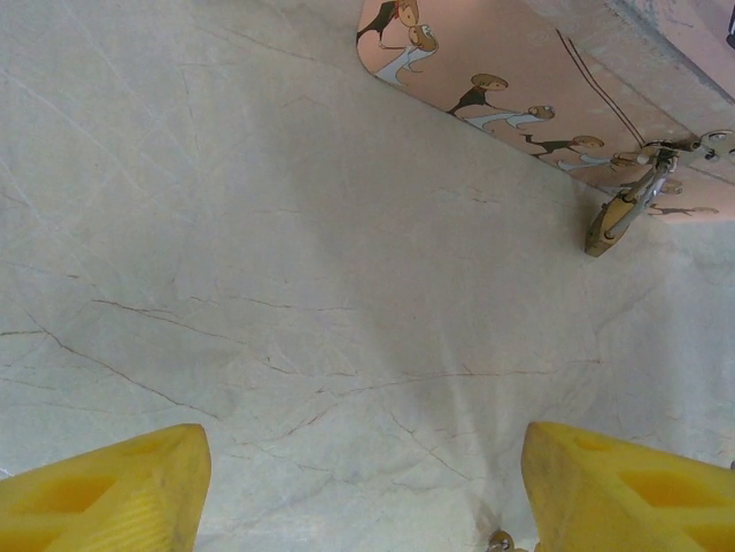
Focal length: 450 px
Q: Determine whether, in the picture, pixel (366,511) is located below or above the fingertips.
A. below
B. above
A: A
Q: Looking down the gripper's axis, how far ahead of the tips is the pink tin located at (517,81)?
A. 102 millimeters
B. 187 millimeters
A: A
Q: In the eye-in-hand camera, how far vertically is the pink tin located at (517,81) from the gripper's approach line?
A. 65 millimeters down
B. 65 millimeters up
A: B
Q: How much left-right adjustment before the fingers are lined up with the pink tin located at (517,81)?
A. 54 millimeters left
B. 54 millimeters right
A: B
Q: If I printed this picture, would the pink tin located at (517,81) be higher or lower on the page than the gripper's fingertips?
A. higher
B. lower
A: A
